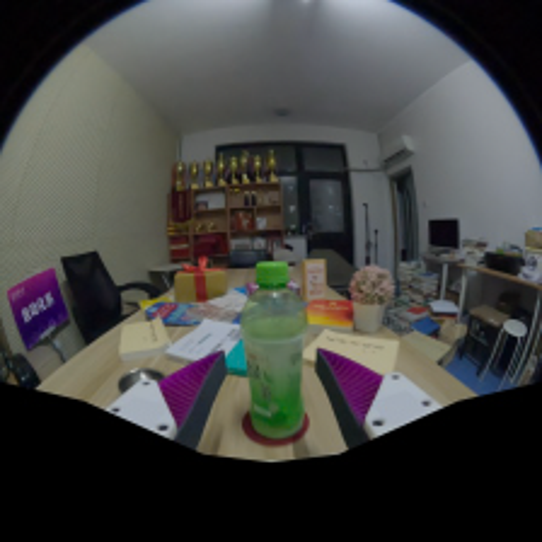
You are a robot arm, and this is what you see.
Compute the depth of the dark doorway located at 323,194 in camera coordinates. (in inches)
133.0 in
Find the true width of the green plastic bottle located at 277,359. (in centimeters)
4.5 cm
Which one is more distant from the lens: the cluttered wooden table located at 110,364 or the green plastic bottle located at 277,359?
the cluttered wooden table
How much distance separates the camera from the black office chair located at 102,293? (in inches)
45.4 in
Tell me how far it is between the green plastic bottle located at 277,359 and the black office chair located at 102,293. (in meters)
1.592 m
